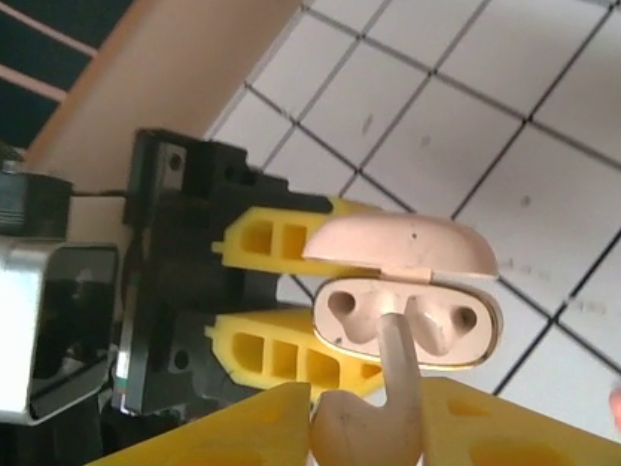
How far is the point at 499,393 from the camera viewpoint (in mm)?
351

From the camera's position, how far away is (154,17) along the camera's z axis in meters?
0.611

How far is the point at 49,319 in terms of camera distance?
0.141 meters

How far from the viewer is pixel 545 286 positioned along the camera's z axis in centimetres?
35.3

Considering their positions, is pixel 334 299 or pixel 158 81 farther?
pixel 158 81

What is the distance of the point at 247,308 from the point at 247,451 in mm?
136

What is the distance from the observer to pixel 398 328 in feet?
0.367

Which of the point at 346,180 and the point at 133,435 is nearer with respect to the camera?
the point at 133,435

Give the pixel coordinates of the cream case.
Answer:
[405, 325]

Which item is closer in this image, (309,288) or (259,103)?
(309,288)

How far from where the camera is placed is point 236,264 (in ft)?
0.605

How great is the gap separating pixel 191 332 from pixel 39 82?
496 millimetres

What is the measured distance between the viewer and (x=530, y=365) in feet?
1.129

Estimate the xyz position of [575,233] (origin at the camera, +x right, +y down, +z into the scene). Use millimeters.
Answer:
(164, 0, 352)

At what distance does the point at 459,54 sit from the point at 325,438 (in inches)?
16.52

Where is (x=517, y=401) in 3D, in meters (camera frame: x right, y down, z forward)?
(0.121, 0.098, 0.342)

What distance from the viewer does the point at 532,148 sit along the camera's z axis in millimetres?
388

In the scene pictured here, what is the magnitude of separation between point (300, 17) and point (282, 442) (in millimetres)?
585
